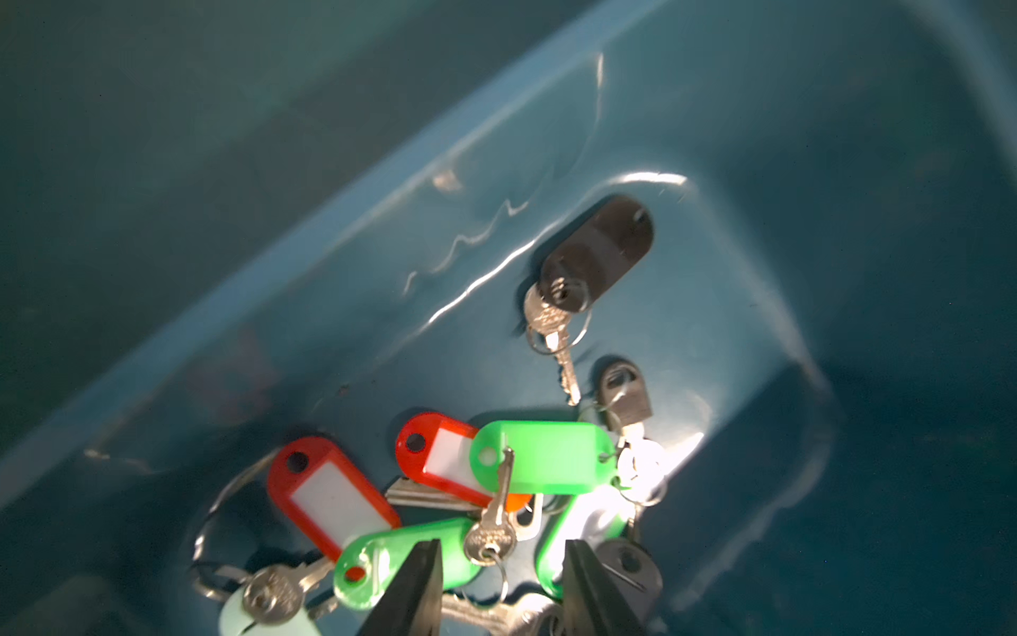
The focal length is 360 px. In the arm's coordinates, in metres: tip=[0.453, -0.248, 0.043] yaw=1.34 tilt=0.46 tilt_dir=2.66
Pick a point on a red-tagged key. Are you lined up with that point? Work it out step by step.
Red-tagged key: pixel (319, 488)
Going straight down, the gripper lands at: (497, 505)
Offset right in the image ≈ -0.054 m
Offset up in the image ≈ 0.007 m
Image right, in the arm's axes = (cos(yaw), sin(yaw)) = (cos(1.34), sin(1.34)) = (0.229, 0.973)
Image up, in the arm's axes = (-sin(yaw), cos(yaw)) = (-0.973, 0.229)
Move = offset right × image right + offset up × image up = -0.054 × (0.229, 0.973) + 0.007 × (-0.973, 0.229) = (-0.019, -0.051) m
Target = tip + move = (0.453, -0.248) + (-0.019, -0.051) = (0.434, -0.299) m
Distance to move = √((-0.019)² + (-0.051)²) = 0.054 m
Lined up (within 0.02 m)? 0.054 ≥ 0.02, so no
